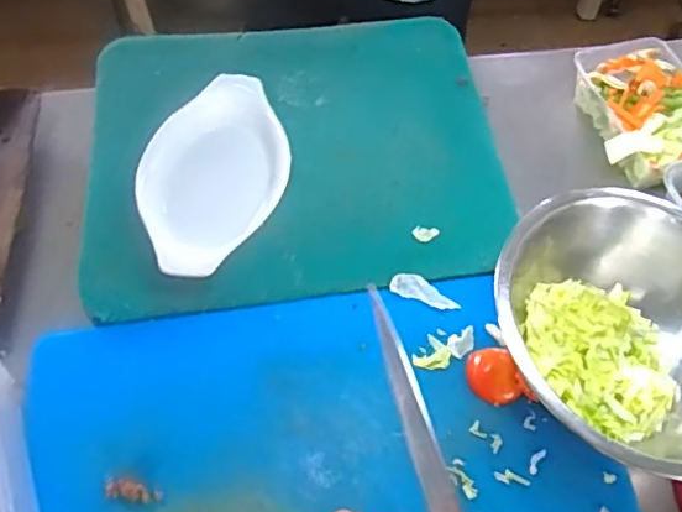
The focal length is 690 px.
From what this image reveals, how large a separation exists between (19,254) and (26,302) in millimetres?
46

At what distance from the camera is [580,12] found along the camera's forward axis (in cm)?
210.2

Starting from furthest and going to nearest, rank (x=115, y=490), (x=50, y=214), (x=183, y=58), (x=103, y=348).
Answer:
(x=183, y=58) > (x=50, y=214) > (x=103, y=348) > (x=115, y=490)

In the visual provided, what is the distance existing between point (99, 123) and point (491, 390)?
45.7 centimetres

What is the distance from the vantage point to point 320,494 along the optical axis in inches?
20.62

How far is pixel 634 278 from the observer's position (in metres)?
0.532

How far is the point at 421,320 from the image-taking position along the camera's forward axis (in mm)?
591

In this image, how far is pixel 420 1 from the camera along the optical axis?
2.941 ft

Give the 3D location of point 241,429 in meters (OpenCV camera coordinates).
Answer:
(-0.074, 0.132, 0.555)

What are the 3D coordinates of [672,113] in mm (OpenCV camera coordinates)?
(344, -148, 680)

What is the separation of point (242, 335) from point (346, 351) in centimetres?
8.7

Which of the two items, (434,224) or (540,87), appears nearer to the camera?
(434,224)

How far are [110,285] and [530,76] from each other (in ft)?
1.656

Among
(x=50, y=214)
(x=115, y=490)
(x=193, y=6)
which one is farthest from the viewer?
(x=193, y=6)

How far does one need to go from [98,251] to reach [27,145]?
17.8 centimetres

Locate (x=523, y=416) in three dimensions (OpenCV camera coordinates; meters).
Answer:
(0.146, 0.127, 0.548)

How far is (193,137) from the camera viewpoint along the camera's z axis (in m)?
0.673

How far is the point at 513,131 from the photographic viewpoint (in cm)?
72.3

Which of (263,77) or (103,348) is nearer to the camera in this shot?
(103,348)

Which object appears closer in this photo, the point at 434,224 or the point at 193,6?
the point at 434,224

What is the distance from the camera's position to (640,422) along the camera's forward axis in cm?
53.2

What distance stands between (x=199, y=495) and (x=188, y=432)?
0.047m

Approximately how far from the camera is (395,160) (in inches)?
26.69
